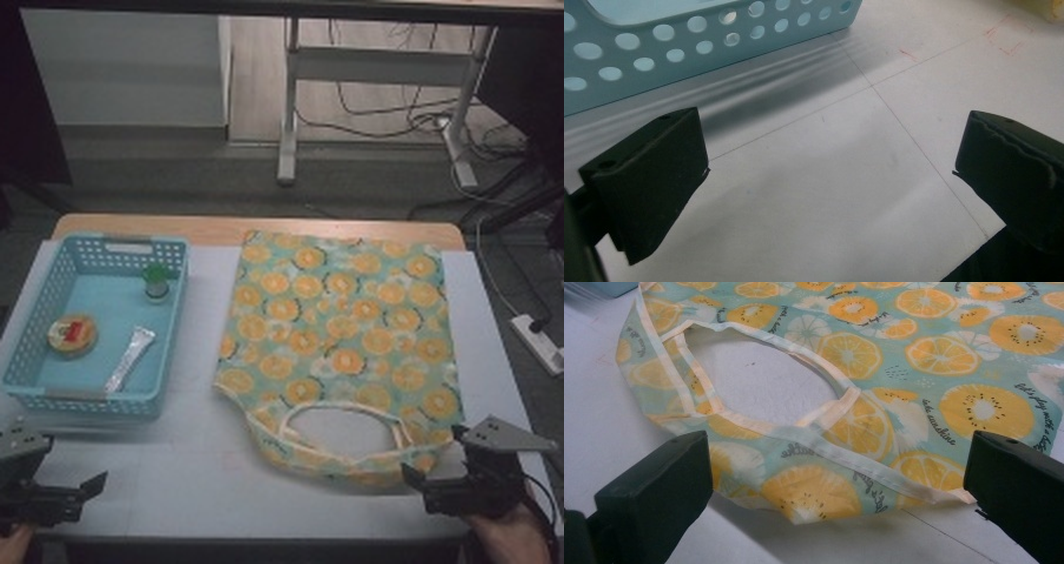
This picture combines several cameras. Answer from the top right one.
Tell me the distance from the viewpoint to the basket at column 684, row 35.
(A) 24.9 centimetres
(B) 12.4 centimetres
B
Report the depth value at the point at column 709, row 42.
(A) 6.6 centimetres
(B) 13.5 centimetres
B
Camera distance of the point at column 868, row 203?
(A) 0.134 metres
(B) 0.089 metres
A
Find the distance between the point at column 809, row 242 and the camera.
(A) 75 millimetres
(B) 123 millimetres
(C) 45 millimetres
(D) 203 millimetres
B
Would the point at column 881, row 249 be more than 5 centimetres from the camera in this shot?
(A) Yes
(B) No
A
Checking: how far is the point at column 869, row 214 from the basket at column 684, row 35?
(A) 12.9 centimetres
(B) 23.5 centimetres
A
